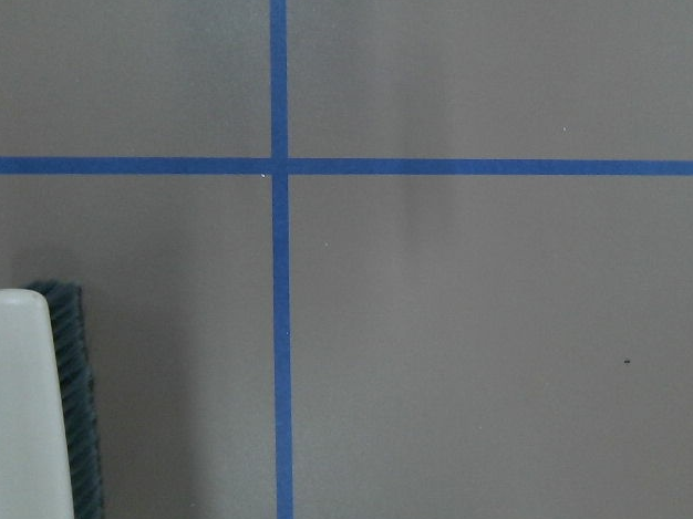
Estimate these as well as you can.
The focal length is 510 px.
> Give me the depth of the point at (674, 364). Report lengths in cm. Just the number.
35
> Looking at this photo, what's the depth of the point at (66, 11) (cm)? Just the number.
29
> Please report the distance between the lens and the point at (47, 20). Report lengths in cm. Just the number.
29
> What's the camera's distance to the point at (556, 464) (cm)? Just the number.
34
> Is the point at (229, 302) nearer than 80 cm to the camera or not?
yes
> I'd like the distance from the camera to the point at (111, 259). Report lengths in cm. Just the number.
30
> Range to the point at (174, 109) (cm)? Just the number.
30
